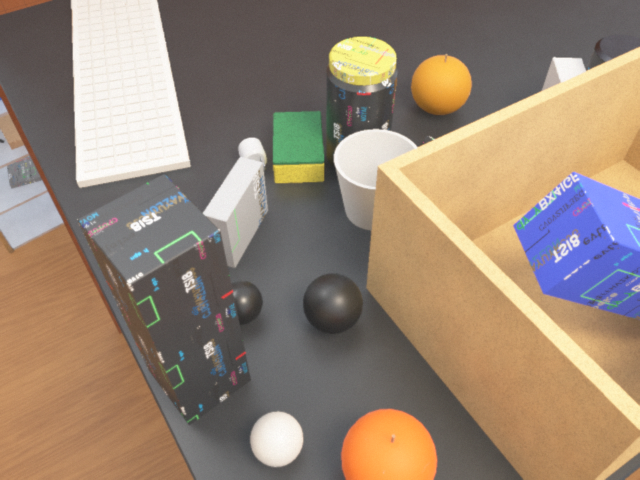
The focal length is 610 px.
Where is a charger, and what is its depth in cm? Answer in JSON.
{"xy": [252, 150], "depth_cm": 70.1}
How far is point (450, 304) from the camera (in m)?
0.478
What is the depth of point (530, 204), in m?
0.670
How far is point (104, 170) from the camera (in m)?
0.709
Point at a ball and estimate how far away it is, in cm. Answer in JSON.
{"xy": [276, 439], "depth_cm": 47.5}
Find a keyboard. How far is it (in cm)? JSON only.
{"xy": [123, 93], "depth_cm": 80.2}
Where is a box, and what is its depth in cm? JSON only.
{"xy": [239, 207], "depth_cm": 60.0}
